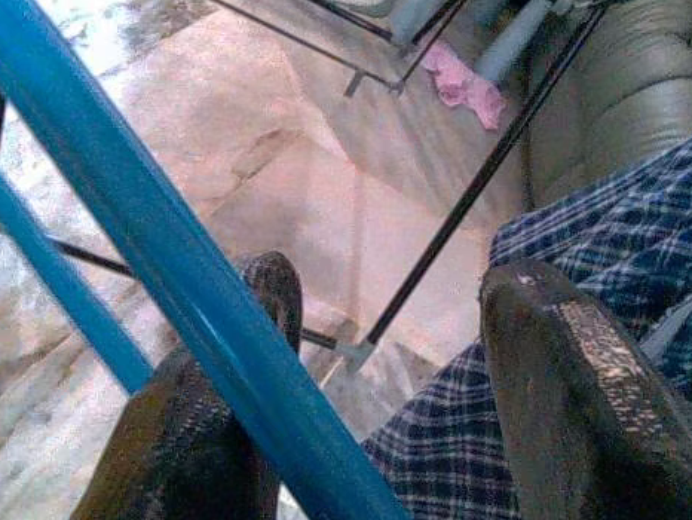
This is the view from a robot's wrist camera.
what is distance of the point at x=670, y=436 to the camera
Use cm.
Looks like 5.9 centimeters.
Depth estimate for the blue bar at x=155, y=284, please. Use cm.
Around 6.2 centimeters.
How far does the point at x=271, y=176 lie from the point of view of this shot, in cm?
Roughly 101.6 centimeters from the viewpoint.
When you look at this photo, can you tell me which of the two, the point at x=158, y=88 or the point at x=308, y=27, is positioned farther away from the camera that took it?
That's the point at x=308, y=27.
